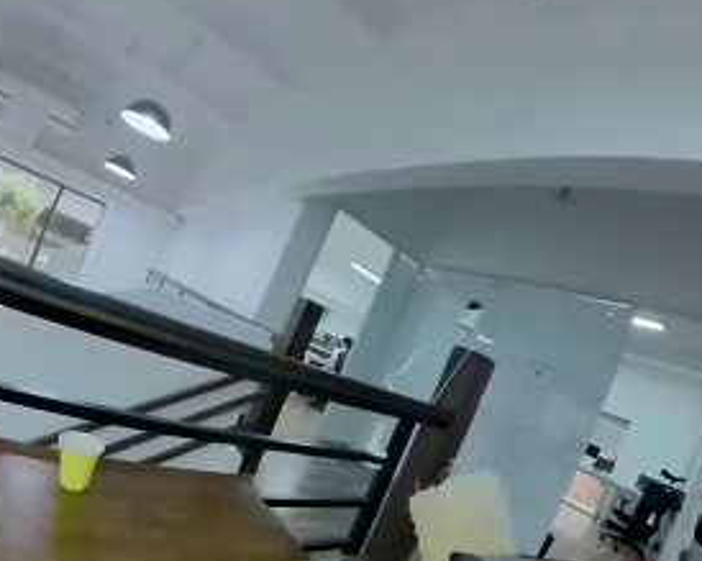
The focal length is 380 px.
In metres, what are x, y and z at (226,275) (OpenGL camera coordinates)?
(-1.338, 0.077, -4.235)

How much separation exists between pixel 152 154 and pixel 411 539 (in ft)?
19.20

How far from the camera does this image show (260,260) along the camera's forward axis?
12.868 feet

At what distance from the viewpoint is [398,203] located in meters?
4.33

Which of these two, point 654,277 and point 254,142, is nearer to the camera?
point 654,277

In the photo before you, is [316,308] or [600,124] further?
[316,308]

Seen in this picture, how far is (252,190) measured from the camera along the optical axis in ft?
14.52

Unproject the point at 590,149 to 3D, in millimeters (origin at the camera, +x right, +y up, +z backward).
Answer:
(1011, 615, -1517)

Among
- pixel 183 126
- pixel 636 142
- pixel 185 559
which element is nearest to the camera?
pixel 185 559

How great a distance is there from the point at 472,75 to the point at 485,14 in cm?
71.0

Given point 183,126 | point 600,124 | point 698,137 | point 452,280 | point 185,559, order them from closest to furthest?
point 185,559, point 698,137, point 600,124, point 452,280, point 183,126

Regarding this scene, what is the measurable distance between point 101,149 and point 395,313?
4736mm

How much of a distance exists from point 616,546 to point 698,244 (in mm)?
3844

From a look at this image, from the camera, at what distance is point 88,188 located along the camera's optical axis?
535.0 centimetres

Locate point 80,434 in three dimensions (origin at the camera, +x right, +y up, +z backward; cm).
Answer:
(-47.5, -23.9, -58.1)

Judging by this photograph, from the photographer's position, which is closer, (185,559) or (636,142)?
(185,559)

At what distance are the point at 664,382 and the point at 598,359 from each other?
1.35m

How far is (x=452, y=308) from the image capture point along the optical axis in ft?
13.74

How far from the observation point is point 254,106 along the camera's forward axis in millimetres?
4818

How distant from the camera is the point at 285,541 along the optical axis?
24.83 inches

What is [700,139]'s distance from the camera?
117.0 centimetres

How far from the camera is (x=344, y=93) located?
136.14 inches

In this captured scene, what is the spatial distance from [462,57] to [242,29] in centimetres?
241.1
